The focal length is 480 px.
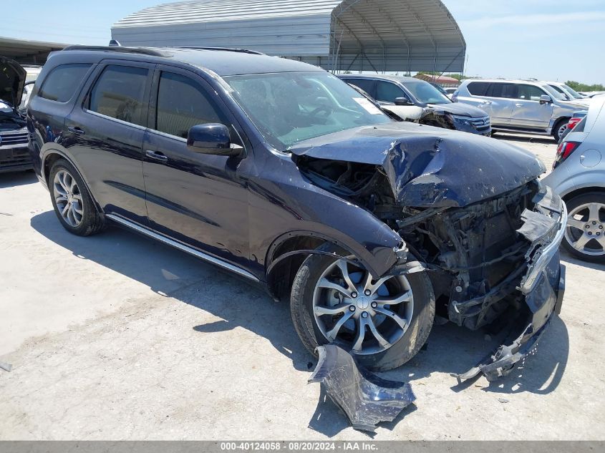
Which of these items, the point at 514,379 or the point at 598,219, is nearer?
the point at 514,379

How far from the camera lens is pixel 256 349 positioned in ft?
11.0

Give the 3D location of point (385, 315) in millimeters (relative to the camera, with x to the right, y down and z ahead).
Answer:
(540, 582, 3123)

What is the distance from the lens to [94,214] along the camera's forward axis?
197 inches

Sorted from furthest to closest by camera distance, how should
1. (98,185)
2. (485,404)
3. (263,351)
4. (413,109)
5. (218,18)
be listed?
(218,18) → (413,109) → (98,185) → (263,351) → (485,404)

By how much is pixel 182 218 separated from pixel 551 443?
2.92 metres

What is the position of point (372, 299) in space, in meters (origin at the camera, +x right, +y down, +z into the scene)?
(0.44, 0.46, 3.03)

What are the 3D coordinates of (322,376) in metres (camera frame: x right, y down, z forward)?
(0.11, 0.82, 2.62)

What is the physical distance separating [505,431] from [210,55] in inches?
142

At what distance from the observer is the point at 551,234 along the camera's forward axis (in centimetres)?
317

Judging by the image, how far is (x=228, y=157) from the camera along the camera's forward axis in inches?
137

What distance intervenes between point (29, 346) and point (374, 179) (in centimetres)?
264

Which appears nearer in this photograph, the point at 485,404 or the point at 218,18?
the point at 485,404

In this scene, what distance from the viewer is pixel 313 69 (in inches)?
181

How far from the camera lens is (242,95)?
3592 millimetres

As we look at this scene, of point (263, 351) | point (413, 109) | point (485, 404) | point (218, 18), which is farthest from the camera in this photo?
point (218, 18)

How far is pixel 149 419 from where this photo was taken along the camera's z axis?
268cm

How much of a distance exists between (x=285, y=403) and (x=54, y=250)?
3336 mm

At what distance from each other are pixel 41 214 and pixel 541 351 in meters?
5.81

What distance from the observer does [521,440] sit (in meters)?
2.56

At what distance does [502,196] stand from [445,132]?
69 centimetres

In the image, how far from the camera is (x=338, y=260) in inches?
118

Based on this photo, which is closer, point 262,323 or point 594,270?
point 262,323
